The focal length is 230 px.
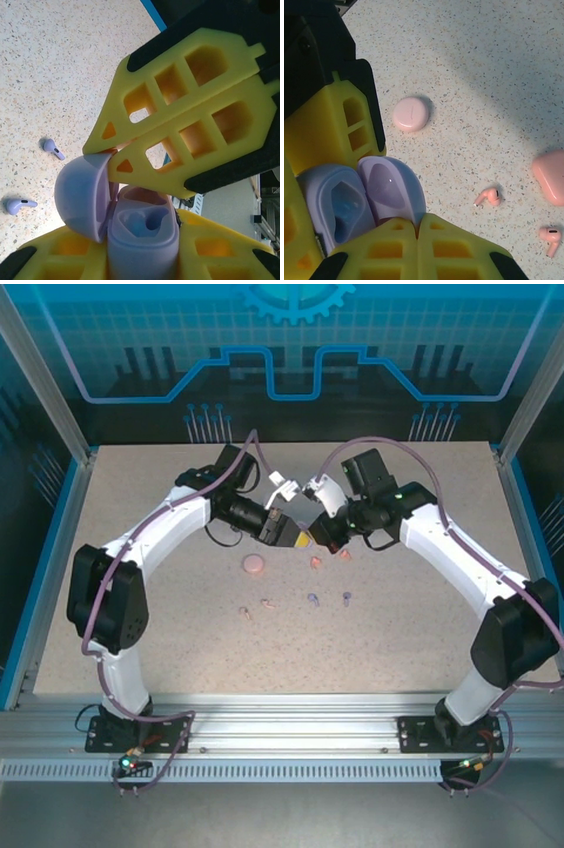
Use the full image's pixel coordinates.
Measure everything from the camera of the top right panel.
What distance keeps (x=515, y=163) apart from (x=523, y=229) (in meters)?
0.076

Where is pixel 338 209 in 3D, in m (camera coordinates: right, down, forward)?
(-0.030, 0.024, 0.077)

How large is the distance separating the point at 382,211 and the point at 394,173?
0.058 feet

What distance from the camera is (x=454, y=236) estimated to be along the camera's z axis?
7.2 centimetres

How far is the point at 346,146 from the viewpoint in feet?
0.272

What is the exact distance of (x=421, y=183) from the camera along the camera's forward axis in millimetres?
295

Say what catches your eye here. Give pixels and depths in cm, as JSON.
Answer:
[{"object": "open lid", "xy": [393, 189], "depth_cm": 8.3}, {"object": "round pale pink case", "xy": [411, 113], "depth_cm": 30.1}, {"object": "closed coral case", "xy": [560, 176], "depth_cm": 25.1}]

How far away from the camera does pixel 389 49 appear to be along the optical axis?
0.358 m

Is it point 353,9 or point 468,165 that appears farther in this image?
point 353,9

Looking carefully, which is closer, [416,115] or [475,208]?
[475,208]

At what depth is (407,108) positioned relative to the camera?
0.304 m

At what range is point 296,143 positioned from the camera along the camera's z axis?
90 mm

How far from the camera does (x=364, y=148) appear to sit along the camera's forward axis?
0.301ft

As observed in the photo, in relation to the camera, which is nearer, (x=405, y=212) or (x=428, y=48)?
(x=405, y=212)

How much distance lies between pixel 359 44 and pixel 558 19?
0.295m

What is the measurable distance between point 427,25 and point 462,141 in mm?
194

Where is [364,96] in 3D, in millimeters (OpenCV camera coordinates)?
(-24, -17, 91)

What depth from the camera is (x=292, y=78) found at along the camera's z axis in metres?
0.079
